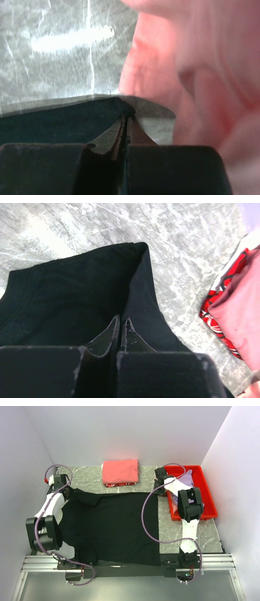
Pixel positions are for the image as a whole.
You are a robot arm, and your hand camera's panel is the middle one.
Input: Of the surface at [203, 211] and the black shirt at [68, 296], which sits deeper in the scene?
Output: the surface at [203, 211]
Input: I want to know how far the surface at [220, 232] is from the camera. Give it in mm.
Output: roughly 328mm
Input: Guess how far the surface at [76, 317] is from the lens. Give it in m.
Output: roughly 0.235m
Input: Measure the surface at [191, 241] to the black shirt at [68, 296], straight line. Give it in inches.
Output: roughly 9.6in
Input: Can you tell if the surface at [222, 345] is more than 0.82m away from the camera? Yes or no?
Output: no
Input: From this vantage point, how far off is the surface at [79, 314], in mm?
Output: roughly 237mm
